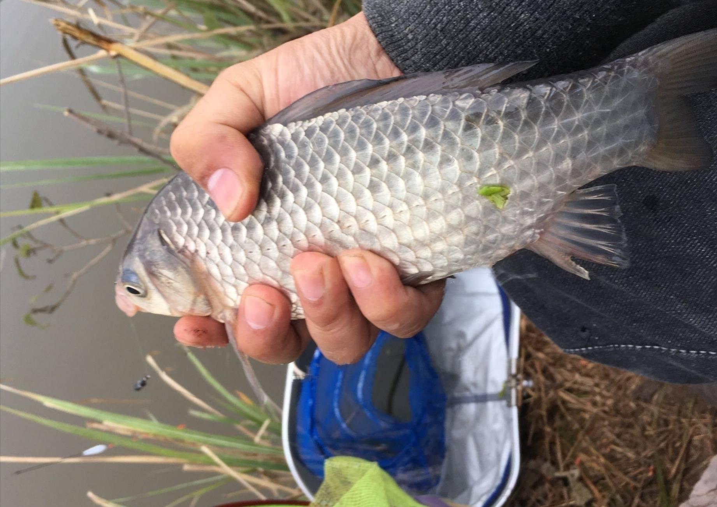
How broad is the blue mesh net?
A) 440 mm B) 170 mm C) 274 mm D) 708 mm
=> B
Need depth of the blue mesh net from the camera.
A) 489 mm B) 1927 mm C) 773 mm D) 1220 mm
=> C
